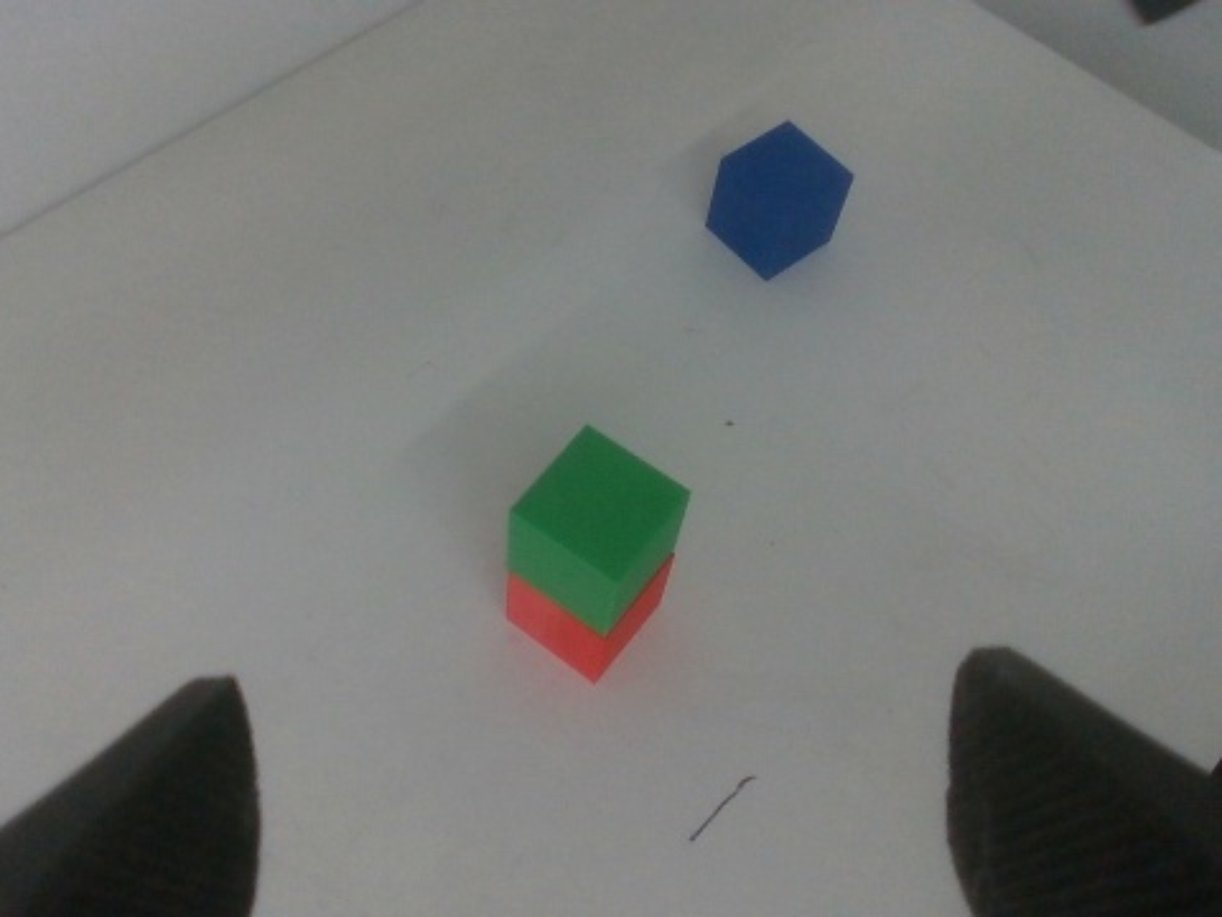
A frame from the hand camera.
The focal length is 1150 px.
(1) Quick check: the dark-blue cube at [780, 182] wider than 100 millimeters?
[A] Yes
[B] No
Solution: B
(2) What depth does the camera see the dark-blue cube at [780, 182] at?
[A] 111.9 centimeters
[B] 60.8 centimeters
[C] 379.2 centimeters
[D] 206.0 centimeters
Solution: B
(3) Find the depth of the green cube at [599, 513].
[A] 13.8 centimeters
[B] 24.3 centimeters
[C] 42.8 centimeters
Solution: C
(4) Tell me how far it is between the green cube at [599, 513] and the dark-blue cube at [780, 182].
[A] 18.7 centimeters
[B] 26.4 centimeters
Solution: B
